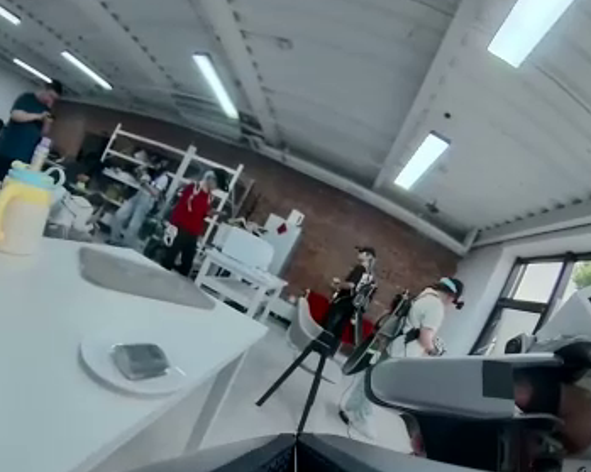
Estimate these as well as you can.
How far is point (77, 384) from where the picture was taken? Tell me briefly.
=> 19 centimeters from the camera.
Need depth of point (403, 151) from the camera. Answer in a sentence.
=> Its depth is about 286 centimeters.
Which sits further from the lens, point (491, 310) or point (244, 450)? Answer in a sentence.
=> Point (491, 310) is further away.
Point (449, 208) vs point (405, 154), which is nearer the lens? Tell me briefly.
=> point (405, 154)
Report the point-to-point distance between point (77, 384) and point (405, 154). Tell me briefly.
=> About 329 centimeters apart.
depth of point (251, 466)
Tell me briefly.
=> Roughly 6 centimeters.
How far from point (244, 450) is point (449, 208)? Tell me briefly.
=> roughly 418 centimeters
